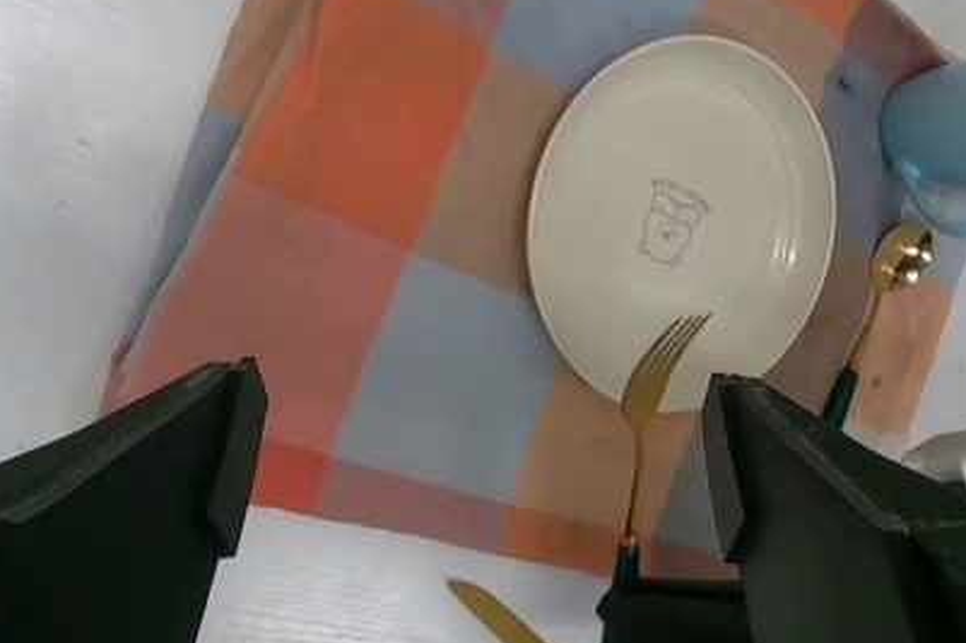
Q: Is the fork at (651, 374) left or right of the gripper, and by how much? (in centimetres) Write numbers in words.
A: right eight centimetres
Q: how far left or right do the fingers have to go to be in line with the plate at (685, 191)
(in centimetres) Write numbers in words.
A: right ten centimetres
